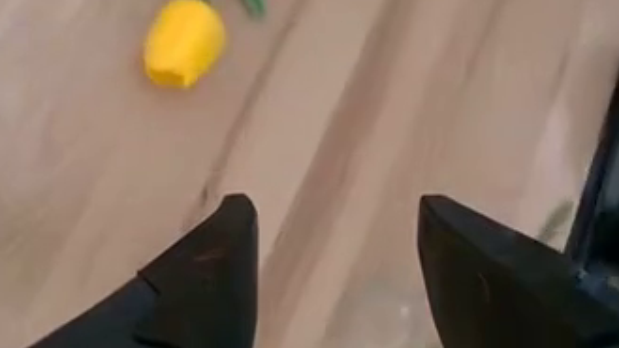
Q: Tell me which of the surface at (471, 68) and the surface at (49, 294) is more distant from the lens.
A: surface at (471, 68)
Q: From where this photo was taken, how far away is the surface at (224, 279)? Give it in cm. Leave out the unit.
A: 7.5
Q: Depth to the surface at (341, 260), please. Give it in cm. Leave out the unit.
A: 33.7
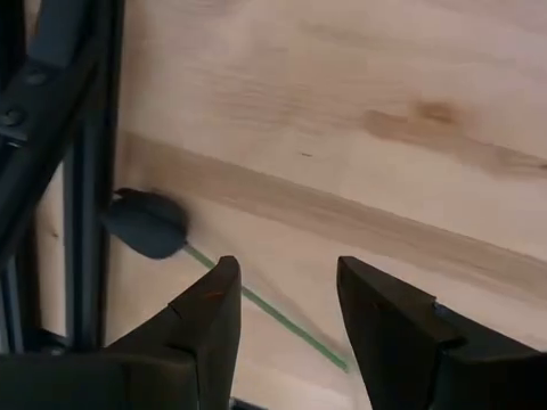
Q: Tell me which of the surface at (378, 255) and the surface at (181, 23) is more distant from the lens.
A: surface at (378, 255)
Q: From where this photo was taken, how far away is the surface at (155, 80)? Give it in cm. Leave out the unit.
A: 19.1
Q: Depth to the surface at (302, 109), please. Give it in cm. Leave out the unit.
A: 18.3
